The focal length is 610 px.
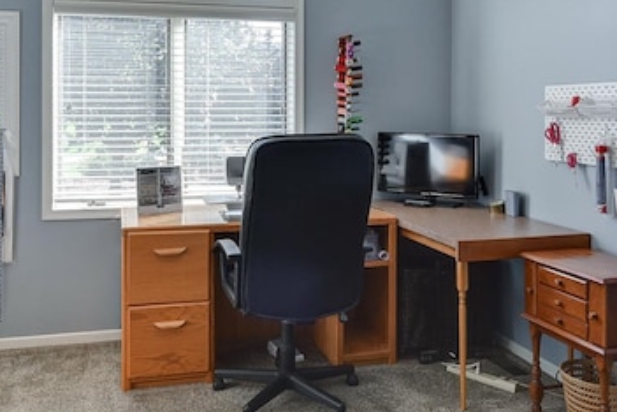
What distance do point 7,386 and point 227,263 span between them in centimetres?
120

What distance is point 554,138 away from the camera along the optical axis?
2.89m

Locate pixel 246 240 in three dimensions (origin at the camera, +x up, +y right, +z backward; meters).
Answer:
(-0.13, -0.24, -2.38)

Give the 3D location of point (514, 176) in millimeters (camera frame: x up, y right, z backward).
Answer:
(162, 1073, -3287)

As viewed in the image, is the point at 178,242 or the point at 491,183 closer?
the point at 178,242

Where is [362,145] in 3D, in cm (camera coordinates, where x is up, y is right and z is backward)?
(24, 21, -237)

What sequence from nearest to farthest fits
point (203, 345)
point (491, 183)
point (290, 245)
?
point (290, 245) → point (203, 345) → point (491, 183)

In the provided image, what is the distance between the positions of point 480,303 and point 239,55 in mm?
1932

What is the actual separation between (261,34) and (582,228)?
1.99 meters

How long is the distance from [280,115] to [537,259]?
171 centimetres

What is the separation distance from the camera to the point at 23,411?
2.62 metres

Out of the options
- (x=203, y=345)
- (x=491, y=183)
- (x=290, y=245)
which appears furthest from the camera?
(x=491, y=183)

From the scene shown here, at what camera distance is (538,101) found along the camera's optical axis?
3.05 m

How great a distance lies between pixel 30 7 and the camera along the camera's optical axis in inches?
121

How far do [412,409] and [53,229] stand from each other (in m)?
2.02

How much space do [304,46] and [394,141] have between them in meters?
0.76

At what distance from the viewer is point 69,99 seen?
3.25m

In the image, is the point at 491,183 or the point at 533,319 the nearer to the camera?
the point at 533,319

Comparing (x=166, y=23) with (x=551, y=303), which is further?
(x=166, y=23)

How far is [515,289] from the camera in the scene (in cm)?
340

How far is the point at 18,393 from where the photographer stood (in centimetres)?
278

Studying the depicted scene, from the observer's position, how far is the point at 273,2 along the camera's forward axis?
11.3 feet

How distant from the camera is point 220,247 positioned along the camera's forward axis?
8.68ft
